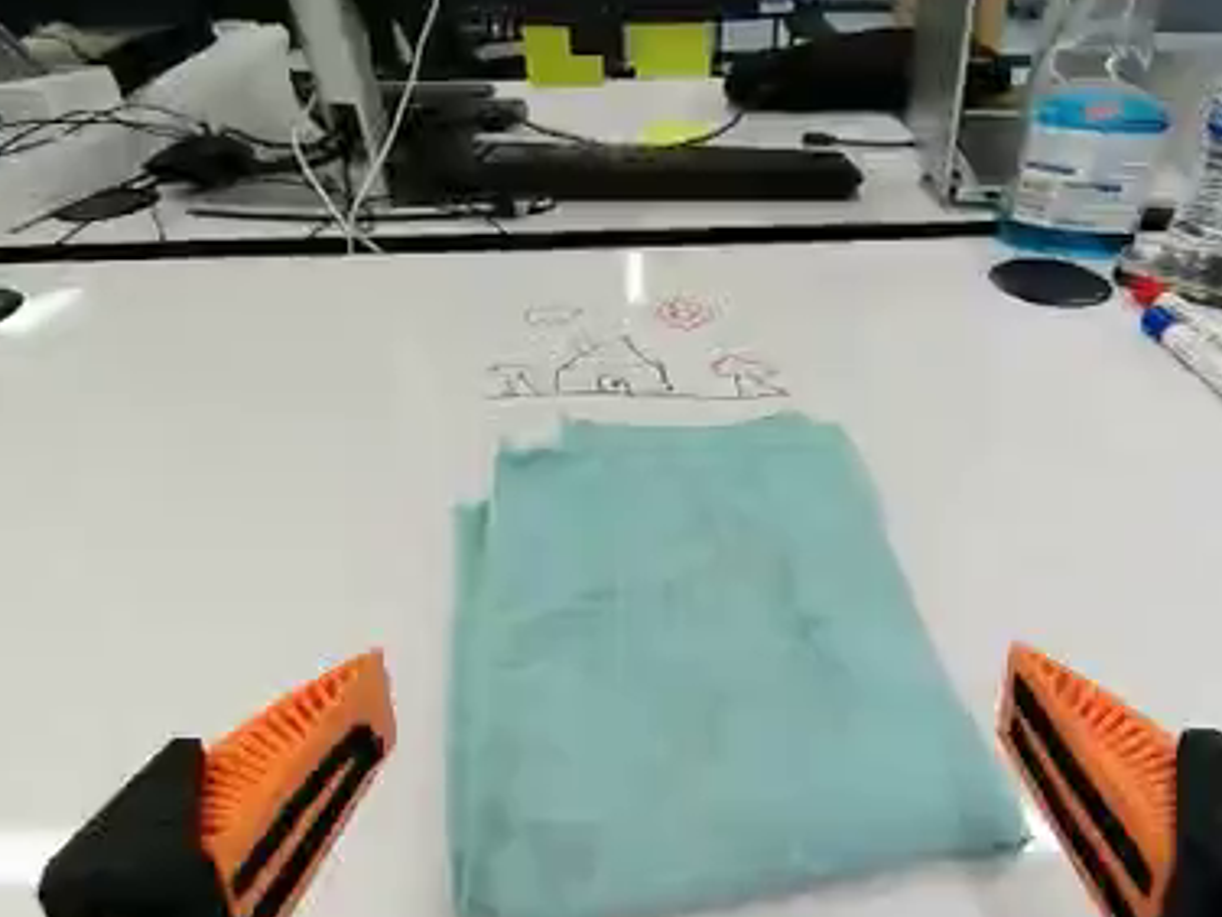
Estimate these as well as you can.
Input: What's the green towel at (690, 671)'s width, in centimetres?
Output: 19.3 centimetres
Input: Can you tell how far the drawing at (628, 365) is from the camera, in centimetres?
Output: 50.8 centimetres
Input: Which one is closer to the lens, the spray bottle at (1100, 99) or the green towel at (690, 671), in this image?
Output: the green towel
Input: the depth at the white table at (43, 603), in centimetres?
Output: 33.6 centimetres
